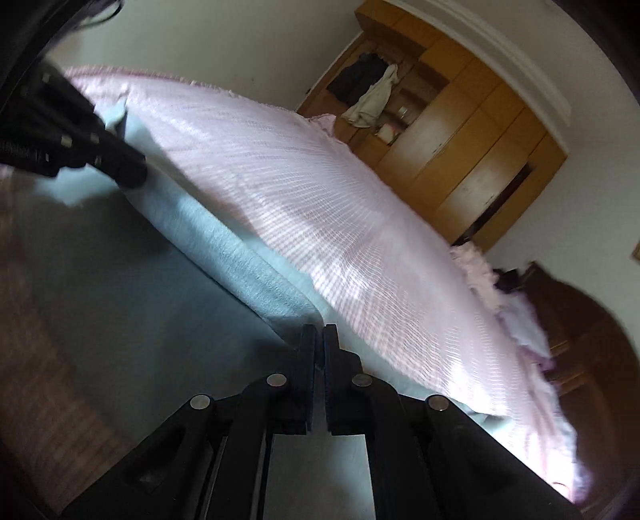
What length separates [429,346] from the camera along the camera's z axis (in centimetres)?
32.2

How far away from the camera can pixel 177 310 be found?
132 millimetres

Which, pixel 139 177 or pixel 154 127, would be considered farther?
pixel 154 127

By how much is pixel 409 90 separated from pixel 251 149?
288.3 centimetres

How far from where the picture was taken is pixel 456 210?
2.189 meters

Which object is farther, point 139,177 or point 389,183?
point 389,183

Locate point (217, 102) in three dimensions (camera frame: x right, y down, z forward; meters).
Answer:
(-0.269, -0.445, 0.505)

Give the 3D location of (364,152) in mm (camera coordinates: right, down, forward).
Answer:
(499, -1296, 2475)

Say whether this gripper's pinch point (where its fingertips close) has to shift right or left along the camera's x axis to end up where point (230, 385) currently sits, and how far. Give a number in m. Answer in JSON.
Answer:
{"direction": "left", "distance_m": 0.051}

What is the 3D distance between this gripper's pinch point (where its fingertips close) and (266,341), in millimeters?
45

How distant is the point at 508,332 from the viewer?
783mm

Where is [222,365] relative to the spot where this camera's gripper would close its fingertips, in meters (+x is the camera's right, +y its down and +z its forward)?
(-0.057, 0.018, -0.002)

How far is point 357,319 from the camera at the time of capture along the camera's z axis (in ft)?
0.857

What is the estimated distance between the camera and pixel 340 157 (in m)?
0.955

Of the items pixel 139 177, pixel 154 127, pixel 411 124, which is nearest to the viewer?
pixel 139 177

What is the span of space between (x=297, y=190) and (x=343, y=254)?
149mm

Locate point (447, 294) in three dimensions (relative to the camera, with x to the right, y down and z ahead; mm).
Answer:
(331, 61, 576)

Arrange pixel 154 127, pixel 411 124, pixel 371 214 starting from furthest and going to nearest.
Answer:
pixel 411 124
pixel 371 214
pixel 154 127

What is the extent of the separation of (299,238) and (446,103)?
2625mm

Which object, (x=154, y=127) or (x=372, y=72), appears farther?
(x=372, y=72)

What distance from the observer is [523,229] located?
1782mm

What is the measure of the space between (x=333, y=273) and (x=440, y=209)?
2.389 m

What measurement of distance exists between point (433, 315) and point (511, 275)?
1506 millimetres

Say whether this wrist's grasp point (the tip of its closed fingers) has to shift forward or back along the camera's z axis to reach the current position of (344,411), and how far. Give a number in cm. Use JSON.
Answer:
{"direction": "back", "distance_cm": 6.2}

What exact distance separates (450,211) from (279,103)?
226.9 centimetres

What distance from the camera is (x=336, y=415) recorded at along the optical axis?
6.6cm

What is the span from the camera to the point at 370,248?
0.431m
